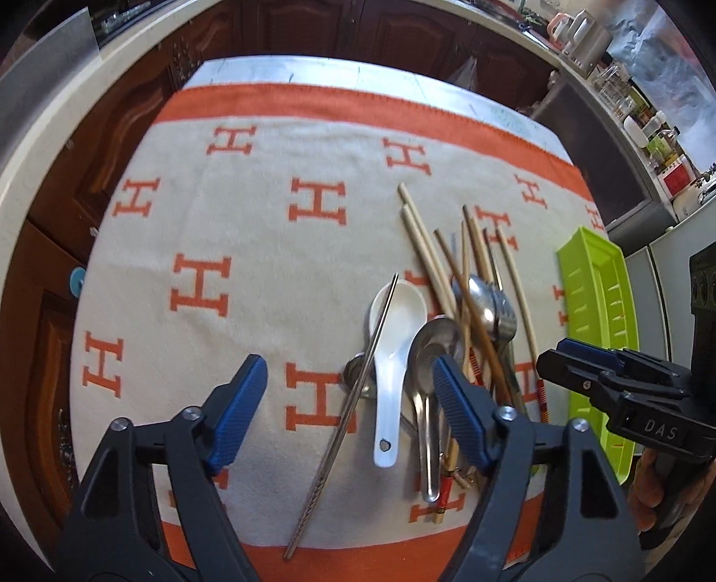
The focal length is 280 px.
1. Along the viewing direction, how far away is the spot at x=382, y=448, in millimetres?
The camera is 135 millimetres from the spot at x=382, y=448.
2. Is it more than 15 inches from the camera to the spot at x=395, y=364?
No
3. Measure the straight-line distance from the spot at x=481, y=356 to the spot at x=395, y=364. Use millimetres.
~77 millimetres
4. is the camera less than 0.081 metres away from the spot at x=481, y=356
No
